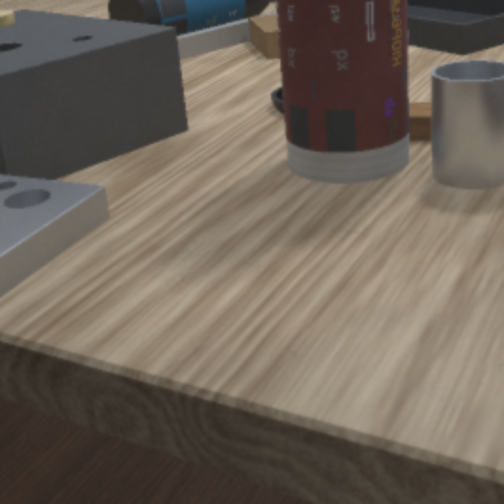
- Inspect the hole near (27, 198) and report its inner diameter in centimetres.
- Approx. 2.0 cm.
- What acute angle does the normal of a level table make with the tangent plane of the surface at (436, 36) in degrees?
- Approx. 0°.
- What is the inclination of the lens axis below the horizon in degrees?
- Approx. 27°.
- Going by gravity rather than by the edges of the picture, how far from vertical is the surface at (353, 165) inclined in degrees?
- Approx. 0°.
